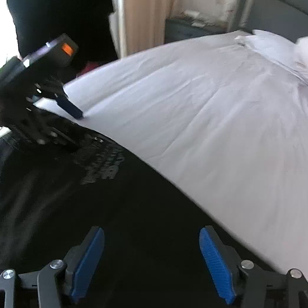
Tell me how far into the scene pixel (269, 124) sits, measured from the camera.
[a] 47.5cm [b] 77.4cm [c] 29.2cm [d] 17.9cm
Answer:
[c]
depth from camera for pixel (164, 261)
[a] 14.7cm [b] 22.4cm
Answer:
[a]
How far is pixel (271, 191) from where the picture was taken?
[a] 38.7cm [b] 20.5cm
Answer:
[b]
From pixel (180, 243), how far is pixel (164, 261)?
[a] 1.3cm [b] 2.4cm [c] 4.4cm [d] 0.7cm
Answer:
[b]
From where this photo was taken, how far away is pixel (180, 243)?
[a] 53.4cm [b] 29.1cm [c] 15.9cm [d] 8.7cm
Answer:
[c]
